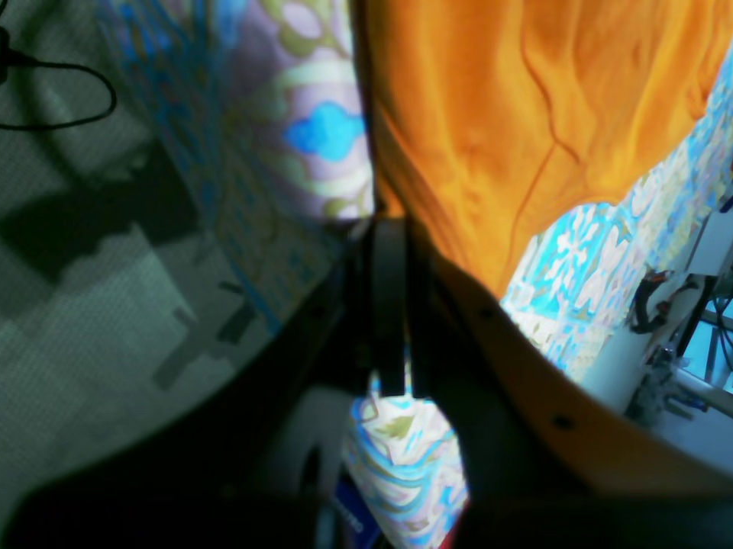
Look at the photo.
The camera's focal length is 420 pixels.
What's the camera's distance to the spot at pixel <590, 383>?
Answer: 18.0 inches
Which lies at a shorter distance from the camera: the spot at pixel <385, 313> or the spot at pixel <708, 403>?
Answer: the spot at pixel <385, 313>
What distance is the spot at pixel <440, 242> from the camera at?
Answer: 4.7 inches
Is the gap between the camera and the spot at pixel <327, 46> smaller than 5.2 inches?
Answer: yes
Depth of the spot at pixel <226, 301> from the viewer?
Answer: 39.8 inches
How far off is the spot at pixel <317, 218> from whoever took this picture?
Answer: 4.3 inches
